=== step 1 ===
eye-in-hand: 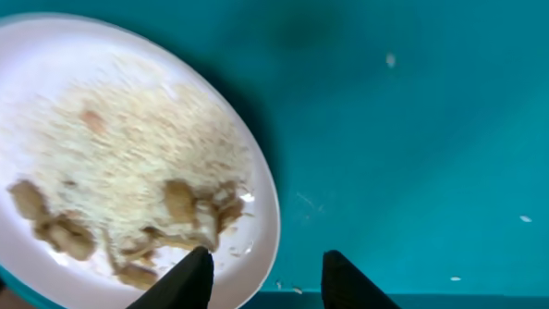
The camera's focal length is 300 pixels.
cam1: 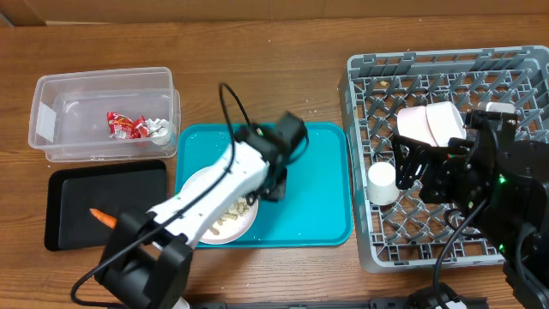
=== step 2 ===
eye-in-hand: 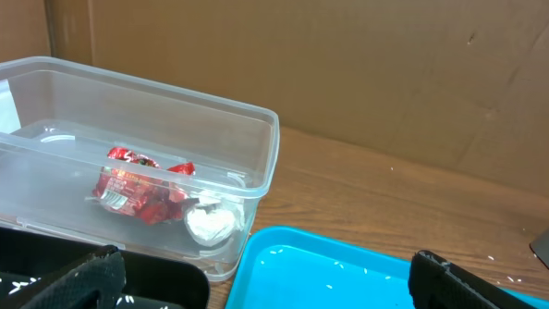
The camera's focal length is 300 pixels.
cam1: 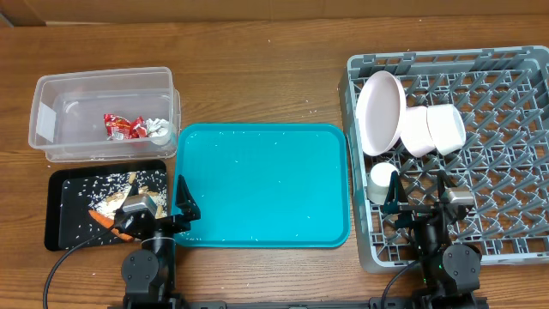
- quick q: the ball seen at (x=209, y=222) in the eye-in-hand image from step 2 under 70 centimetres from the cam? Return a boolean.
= true
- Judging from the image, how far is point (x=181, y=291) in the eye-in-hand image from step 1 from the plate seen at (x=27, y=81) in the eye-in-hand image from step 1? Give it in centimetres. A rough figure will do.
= 14
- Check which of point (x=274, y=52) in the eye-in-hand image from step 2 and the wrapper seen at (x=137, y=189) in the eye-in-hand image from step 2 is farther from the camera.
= point (x=274, y=52) in the eye-in-hand image from step 2
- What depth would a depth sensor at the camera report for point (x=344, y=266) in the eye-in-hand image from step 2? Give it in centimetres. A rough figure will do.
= 33
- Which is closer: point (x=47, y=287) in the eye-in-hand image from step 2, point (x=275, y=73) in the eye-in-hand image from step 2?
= point (x=47, y=287) in the eye-in-hand image from step 2
